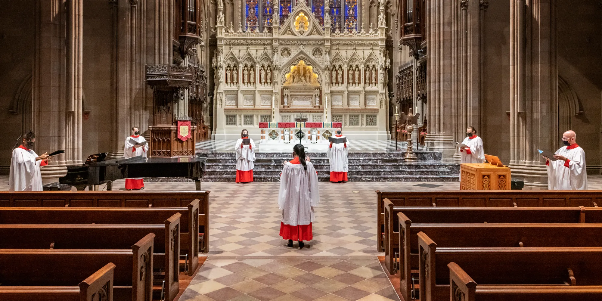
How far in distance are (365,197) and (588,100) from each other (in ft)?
31.6

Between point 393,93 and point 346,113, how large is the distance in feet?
11.6

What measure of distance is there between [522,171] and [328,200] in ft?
16.1

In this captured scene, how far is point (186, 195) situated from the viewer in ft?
19.7

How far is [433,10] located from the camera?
51.2 ft

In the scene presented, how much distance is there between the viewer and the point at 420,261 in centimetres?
371

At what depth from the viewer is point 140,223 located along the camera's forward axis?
4.68 meters

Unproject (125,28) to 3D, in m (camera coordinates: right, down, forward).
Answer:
(-5.91, -4.11, 14.17)

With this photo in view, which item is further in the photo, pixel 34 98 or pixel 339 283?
pixel 34 98

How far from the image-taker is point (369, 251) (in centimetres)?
604

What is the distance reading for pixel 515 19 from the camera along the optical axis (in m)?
10.6

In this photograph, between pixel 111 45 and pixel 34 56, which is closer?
pixel 34 56

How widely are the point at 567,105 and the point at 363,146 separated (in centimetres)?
867

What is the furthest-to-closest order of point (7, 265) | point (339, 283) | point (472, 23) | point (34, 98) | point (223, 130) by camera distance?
point (223, 130)
point (472, 23)
point (34, 98)
point (339, 283)
point (7, 265)

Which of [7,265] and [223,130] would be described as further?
[223,130]

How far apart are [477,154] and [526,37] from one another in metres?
3.14

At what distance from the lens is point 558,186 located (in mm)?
7781

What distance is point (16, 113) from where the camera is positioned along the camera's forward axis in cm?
1430

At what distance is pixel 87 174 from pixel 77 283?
4.95 m

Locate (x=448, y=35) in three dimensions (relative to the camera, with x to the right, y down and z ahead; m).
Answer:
(5.30, -4.14, 15.05)

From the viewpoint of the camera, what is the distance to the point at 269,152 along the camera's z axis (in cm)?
1584

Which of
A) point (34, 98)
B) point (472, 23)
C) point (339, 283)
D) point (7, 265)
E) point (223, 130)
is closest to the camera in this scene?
point (7, 265)

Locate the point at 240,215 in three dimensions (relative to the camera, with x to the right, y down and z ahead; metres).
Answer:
(-1.21, 1.30, 8.35)
